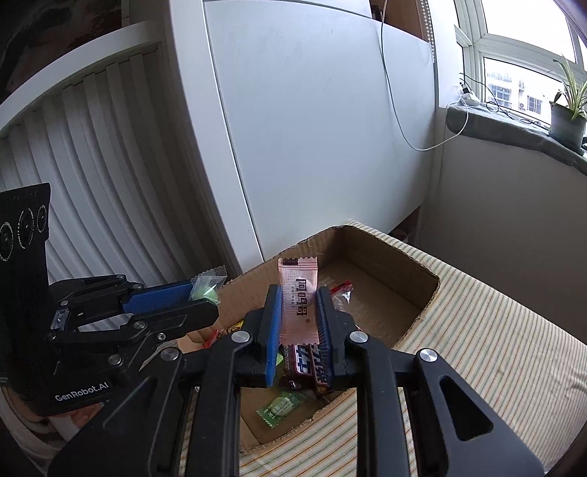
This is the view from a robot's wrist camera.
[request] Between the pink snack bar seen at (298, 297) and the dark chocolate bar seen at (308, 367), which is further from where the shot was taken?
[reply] The dark chocolate bar.
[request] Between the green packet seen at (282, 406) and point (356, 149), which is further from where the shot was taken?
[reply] Point (356, 149).
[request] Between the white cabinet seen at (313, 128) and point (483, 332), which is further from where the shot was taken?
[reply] The white cabinet seen at (313, 128).
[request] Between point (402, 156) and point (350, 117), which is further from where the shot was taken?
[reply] Point (402, 156).
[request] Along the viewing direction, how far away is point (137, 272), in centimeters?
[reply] Roughly 35.2 cm.
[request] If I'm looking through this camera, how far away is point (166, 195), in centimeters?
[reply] Roughly 33.2 cm.
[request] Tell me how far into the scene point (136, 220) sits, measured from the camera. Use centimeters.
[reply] Roughly 31.9 cm.
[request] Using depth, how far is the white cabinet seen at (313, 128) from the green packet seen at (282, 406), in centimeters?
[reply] Roughly 34.2 cm.
